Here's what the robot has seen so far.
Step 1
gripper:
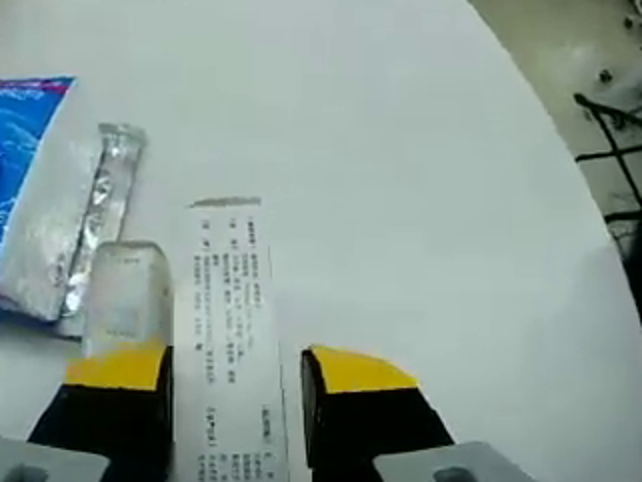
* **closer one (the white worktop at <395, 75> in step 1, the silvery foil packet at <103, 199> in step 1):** silvery foil packet
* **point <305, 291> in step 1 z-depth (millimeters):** 185
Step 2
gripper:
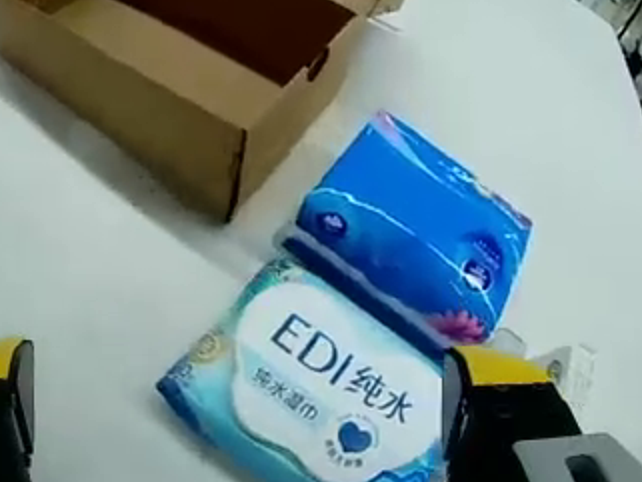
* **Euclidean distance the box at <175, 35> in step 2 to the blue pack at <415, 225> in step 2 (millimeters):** 275
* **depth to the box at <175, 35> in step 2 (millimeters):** 334
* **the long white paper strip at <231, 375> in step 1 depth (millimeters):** 100
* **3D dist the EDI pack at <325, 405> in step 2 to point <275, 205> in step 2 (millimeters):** 150
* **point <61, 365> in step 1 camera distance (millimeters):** 149
